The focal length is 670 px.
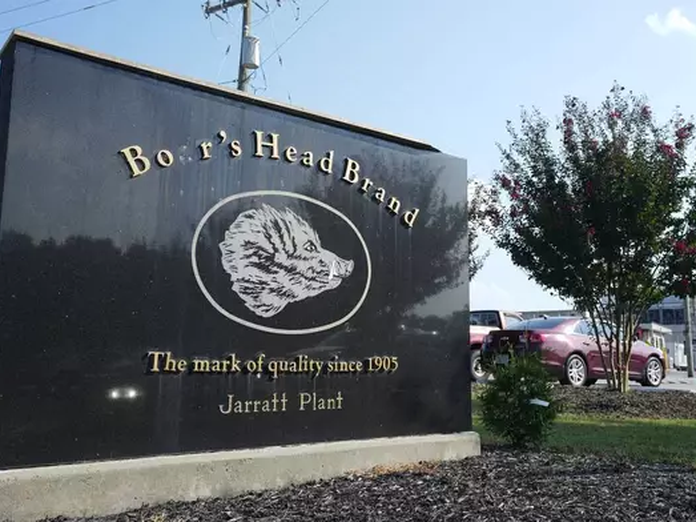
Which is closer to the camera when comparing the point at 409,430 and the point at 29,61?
the point at 29,61

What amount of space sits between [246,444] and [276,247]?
1485 millimetres

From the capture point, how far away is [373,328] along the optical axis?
5.68m

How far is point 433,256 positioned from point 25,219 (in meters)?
3.47

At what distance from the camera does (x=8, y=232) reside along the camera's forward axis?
13.3ft

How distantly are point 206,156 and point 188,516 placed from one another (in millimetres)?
2446

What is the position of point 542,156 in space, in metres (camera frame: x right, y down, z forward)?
(3.45, -1.85, 11.78)

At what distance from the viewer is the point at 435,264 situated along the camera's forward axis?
20.4ft

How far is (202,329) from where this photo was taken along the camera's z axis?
15.5 feet

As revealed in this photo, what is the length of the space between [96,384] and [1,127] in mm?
1708

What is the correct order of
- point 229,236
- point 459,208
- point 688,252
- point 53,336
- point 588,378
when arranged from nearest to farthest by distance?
1. point 53,336
2. point 229,236
3. point 459,208
4. point 688,252
5. point 588,378

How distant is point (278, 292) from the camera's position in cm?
517

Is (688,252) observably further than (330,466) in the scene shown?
Yes

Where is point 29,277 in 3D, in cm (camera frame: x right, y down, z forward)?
(-192, 10, 408)

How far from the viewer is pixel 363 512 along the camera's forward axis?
4.00 meters

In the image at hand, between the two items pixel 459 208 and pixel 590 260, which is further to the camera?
pixel 590 260

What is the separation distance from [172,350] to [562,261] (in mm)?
8240

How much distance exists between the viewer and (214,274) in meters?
4.83

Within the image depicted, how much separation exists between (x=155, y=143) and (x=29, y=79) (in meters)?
0.85

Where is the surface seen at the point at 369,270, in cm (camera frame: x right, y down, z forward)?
(18, 9, 574)

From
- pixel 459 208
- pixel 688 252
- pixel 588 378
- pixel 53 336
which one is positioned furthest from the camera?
pixel 588 378

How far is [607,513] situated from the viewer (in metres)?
3.85

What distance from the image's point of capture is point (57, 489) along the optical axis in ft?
13.1
